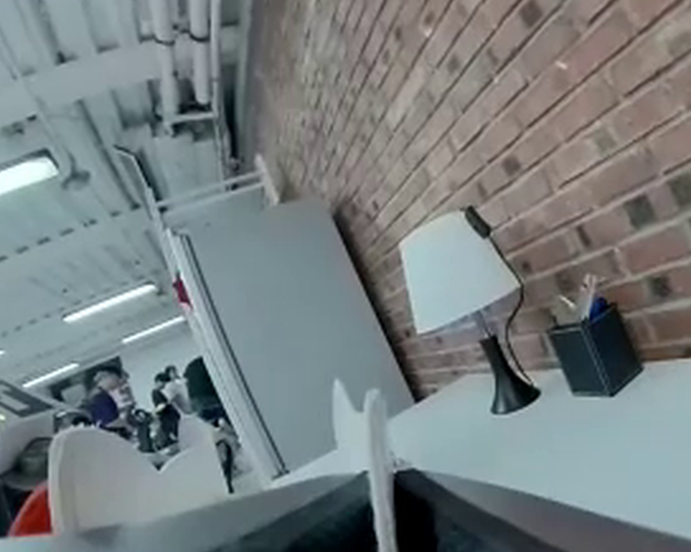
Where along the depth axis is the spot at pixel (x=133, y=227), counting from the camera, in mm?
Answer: 3653 mm
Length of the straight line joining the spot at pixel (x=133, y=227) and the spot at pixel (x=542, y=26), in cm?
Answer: 398.9 cm
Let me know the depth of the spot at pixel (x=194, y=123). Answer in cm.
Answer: 233.9 cm
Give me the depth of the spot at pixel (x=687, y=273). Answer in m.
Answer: 0.418 m
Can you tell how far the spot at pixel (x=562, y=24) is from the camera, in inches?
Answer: 18.2 in
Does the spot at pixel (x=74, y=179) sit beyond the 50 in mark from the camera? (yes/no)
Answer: Yes
